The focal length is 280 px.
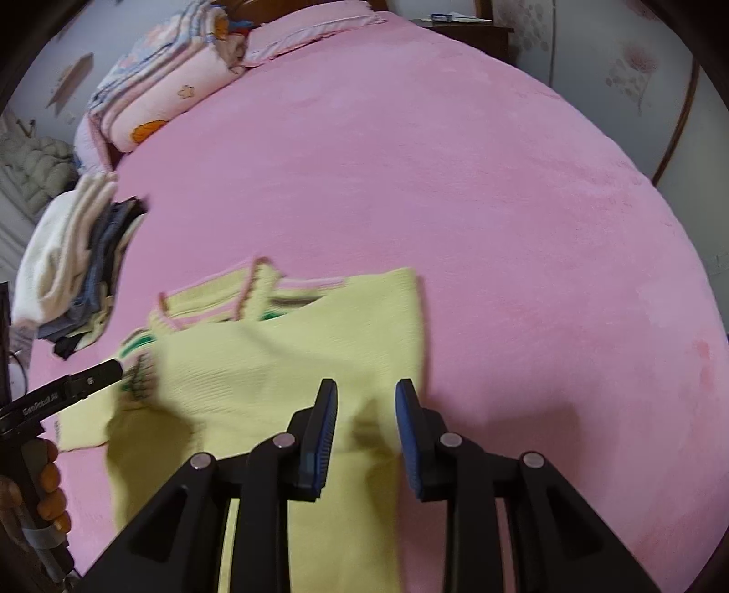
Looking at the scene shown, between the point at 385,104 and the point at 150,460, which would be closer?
the point at 150,460

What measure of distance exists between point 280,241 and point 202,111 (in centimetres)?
81.2

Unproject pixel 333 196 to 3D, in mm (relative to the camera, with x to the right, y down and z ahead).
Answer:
(-31, -110, 244)

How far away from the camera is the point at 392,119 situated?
0.28m

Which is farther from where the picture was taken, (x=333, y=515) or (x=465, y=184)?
(x=465, y=184)

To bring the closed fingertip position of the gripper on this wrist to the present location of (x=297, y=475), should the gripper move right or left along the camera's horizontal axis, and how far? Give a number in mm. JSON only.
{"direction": "left", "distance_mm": 21}

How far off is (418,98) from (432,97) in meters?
0.02

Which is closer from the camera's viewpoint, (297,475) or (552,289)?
(297,475)

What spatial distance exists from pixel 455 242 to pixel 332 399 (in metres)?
0.14

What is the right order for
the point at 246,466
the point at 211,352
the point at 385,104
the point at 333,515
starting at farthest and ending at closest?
the point at 385,104
the point at 211,352
the point at 333,515
the point at 246,466

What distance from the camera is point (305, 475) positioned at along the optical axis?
6.8 centimetres

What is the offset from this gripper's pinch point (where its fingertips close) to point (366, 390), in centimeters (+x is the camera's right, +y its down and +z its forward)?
(-0.1, 0.7, 2.5)

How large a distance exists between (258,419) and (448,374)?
0.411ft

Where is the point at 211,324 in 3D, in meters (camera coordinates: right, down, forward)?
(-0.128, 0.009, 0.206)

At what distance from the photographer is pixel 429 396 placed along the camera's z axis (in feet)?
0.50

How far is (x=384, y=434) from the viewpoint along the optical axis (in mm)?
141

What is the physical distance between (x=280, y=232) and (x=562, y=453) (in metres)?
0.28

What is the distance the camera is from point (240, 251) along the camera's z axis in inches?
9.74

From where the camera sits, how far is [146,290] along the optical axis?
0.902ft

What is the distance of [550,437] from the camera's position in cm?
12.1

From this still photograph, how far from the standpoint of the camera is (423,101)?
0.957ft

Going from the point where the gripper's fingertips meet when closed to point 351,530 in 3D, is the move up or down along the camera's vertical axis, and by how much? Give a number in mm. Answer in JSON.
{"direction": "down", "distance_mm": 88}

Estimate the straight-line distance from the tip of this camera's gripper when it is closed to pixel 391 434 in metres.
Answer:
0.03

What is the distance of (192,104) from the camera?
678mm

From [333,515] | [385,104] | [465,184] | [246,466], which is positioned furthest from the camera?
[385,104]

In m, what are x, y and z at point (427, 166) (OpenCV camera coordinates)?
(0.058, -0.139, 0.233)

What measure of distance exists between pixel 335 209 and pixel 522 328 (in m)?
0.18
